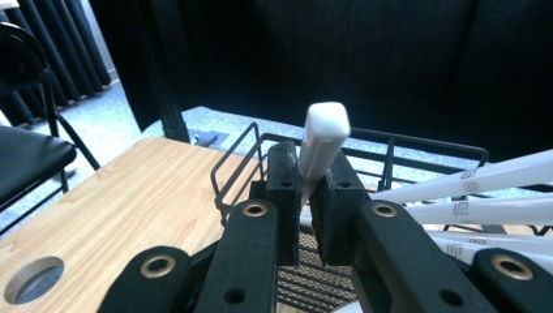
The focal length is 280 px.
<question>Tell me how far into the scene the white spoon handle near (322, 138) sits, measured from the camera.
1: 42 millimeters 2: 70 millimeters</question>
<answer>2</answer>
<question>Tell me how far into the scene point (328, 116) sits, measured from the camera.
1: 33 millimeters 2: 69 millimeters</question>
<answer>2</answer>
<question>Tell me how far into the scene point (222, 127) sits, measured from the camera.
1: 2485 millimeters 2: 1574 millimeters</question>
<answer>2</answer>
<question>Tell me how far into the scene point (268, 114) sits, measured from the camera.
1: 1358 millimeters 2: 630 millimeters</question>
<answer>1</answer>
